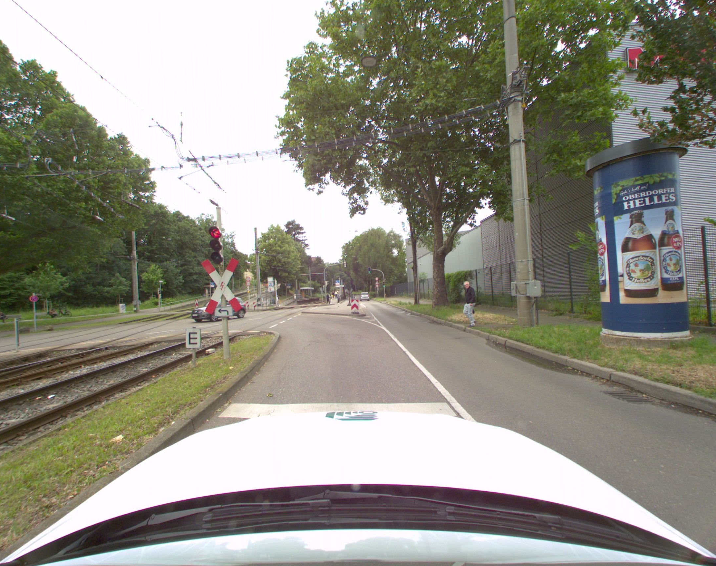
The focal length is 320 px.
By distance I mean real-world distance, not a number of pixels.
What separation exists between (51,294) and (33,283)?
7.17ft

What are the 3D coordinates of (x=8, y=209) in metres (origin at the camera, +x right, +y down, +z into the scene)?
(-23.98, -4.98, 21.19)

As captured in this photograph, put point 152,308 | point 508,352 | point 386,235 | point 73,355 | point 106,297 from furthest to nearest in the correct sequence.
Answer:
point 386,235 → point 106,297 → point 152,308 → point 73,355 → point 508,352

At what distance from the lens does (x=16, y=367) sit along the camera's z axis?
9443 mm

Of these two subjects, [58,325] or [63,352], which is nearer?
[63,352]

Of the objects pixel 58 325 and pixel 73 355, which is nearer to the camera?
pixel 73 355

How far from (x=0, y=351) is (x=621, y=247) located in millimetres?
20071

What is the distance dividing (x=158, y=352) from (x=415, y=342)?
7976 millimetres

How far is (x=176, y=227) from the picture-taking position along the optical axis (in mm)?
64377

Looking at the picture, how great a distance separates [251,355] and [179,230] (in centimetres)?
6871

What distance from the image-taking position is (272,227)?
59.8m

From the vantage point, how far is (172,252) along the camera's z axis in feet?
231

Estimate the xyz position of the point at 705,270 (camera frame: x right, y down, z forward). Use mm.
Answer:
(8882, -311, 8527)

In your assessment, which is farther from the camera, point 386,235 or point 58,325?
point 386,235

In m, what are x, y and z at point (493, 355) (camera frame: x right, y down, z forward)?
(3.24, 1.72, 7.77)

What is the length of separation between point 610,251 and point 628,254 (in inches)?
14.0

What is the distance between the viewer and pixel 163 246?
57531 millimetres

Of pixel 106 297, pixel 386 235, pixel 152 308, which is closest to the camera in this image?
pixel 152 308

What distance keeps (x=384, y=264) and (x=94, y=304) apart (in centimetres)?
5129

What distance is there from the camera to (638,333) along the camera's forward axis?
6707mm

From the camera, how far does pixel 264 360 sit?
700cm

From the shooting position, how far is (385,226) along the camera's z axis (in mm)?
76941

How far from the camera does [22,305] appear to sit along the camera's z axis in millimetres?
42821
